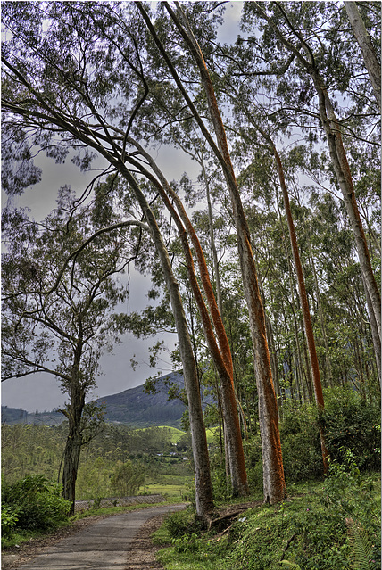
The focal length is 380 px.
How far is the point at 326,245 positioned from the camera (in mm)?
17470

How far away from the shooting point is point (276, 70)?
7.93 m

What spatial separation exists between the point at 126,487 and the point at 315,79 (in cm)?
2201

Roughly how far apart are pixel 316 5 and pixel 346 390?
833cm

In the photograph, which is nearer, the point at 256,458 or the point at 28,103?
the point at 28,103

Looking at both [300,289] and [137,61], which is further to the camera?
[300,289]

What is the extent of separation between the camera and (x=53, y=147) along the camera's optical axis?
9.03 metres

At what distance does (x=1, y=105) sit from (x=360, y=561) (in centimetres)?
867

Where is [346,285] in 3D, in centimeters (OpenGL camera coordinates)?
(709, 0, -1747)

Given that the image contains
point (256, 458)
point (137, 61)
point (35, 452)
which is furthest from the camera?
point (35, 452)

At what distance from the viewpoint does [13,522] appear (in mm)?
6702

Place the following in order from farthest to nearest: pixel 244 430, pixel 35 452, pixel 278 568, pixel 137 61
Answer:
1. pixel 35 452
2. pixel 244 430
3. pixel 137 61
4. pixel 278 568

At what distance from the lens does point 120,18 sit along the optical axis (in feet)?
23.7

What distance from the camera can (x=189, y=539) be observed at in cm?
600

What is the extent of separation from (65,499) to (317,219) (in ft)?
46.2

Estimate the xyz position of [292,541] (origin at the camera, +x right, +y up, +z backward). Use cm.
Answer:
(102, -257, -385)

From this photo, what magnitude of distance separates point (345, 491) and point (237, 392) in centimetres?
1386

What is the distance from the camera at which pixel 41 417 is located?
1485cm

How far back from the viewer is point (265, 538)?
4.31 m

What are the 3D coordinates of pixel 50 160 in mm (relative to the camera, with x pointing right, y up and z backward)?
(-3336, 2966, -9121)

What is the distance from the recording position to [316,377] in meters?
8.60

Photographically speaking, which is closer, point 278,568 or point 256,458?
point 278,568

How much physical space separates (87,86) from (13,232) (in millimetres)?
4674
